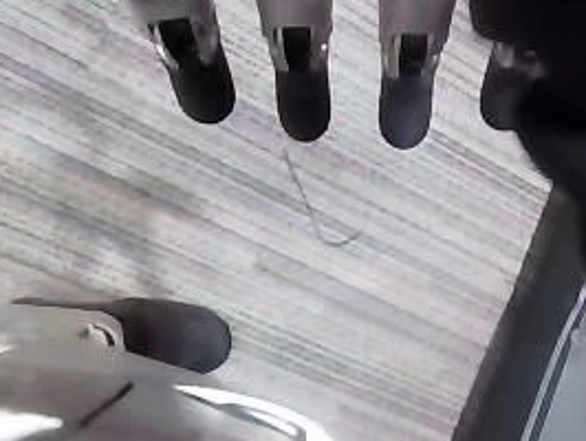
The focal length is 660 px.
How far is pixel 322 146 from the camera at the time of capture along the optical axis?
0.608 meters

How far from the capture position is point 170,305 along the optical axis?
0.557 meters

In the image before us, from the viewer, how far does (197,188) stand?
22.83 inches

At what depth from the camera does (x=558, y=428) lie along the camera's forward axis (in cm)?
49.9

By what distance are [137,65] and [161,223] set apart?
5.16 inches

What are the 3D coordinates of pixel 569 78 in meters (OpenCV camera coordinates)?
(0.027, -0.014, 0.064)

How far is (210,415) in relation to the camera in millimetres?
147

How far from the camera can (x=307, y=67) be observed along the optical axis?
0.173m

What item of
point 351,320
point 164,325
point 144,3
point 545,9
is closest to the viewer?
point 545,9

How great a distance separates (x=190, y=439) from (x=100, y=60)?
50.5cm

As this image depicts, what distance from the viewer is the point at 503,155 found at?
0.645m

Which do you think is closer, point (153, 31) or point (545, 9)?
point (545, 9)

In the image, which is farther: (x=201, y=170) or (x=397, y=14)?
(x=201, y=170)

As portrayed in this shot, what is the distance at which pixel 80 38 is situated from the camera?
1.897 feet

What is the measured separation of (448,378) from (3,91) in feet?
1.445

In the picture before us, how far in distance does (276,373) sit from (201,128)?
217 millimetres

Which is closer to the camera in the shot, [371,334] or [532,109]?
[532,109]

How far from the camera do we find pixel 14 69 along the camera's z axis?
56.4 cm

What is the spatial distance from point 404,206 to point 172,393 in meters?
0.478

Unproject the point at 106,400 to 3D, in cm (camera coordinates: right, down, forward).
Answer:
(-3.8, 3.8, 14.2)

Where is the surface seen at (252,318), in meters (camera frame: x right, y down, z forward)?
(-0.033, 0.084, 0.575)

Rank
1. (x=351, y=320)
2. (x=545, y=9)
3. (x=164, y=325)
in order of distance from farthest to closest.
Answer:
1. (x=351, y=320)
2. (x=164, y=325)
3. (x=545, y=9)

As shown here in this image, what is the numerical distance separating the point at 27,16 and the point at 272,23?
1.545 ft
